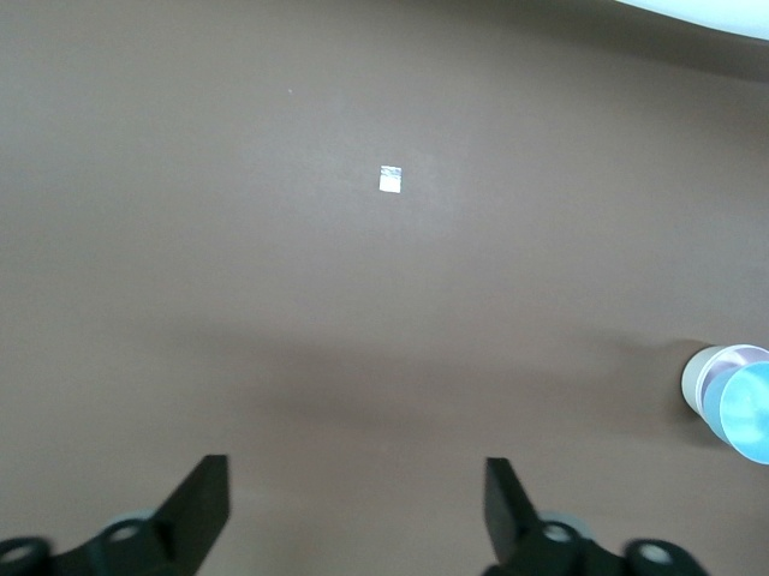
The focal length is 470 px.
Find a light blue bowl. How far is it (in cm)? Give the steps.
Position in the image: (735, 402)
Opposite edges: (735, 367), (735, 449)
Apparent size = 449 - 367 = 82 px
True size ≈ 9.7 cm
Depth = focal length * true size / apparent size = 470 * 9.7 / 82 = 55.6 cm
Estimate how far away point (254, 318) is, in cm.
58.9
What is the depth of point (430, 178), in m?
0.584
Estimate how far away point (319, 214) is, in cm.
58.1
